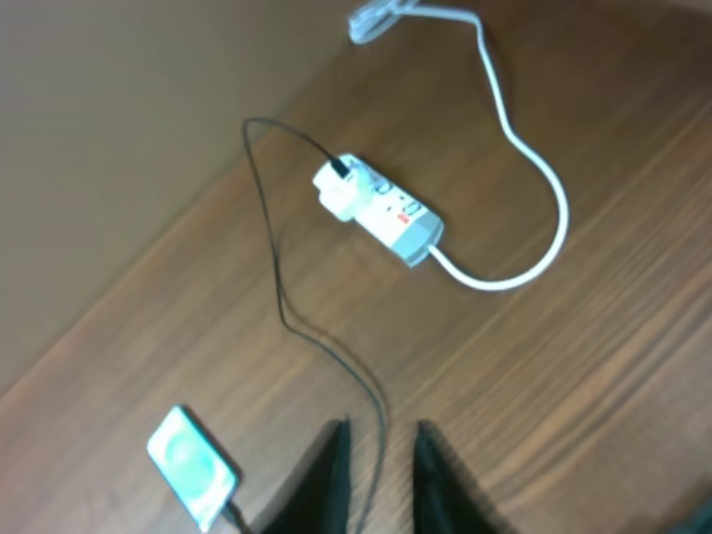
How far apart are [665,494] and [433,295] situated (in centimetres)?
27.7

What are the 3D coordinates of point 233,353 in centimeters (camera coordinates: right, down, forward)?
(-15.8, 11.3, 63.3)

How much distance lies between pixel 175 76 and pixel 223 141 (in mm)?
125

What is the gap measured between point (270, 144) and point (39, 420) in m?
0.553

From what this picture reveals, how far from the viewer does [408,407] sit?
1.634ft

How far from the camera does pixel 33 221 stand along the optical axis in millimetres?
688

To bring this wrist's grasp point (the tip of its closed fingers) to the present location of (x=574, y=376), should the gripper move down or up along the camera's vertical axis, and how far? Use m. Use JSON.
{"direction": "down", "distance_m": 0.067}

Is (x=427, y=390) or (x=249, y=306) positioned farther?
(x=249, y=306)

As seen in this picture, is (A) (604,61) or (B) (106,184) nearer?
(A) (604,61)

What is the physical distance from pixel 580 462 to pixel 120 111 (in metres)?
0.691

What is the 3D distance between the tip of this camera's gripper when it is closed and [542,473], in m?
0.391

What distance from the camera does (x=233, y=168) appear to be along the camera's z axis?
79.3 centimetres

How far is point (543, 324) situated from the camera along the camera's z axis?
1.544ft

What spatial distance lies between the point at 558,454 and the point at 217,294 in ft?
1.584

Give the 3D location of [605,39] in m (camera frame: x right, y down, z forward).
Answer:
(0.309, -0.281, 0.573)

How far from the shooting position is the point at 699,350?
0.401 m

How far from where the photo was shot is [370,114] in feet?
2.303

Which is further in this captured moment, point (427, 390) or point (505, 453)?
point (427, 390)

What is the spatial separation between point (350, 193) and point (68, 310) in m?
0.533

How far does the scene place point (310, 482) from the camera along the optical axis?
2.71 inches

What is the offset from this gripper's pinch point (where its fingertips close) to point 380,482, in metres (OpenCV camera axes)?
(0.020, 0.182, 0.385)

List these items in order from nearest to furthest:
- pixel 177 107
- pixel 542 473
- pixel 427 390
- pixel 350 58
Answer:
1. pixel 542 473
2. pixel 427 390
3. pixel 177 107
4. pixel 350 58

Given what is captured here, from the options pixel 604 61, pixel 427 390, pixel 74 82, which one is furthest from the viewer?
pixel 74 82

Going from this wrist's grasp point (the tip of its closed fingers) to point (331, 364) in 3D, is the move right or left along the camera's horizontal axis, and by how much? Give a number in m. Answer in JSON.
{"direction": "left", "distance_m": 0.032}

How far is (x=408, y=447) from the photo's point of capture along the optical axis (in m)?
0.481

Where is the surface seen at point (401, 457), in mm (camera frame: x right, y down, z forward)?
(46, 192, 481)

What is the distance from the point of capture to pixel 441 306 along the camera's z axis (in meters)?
0.529
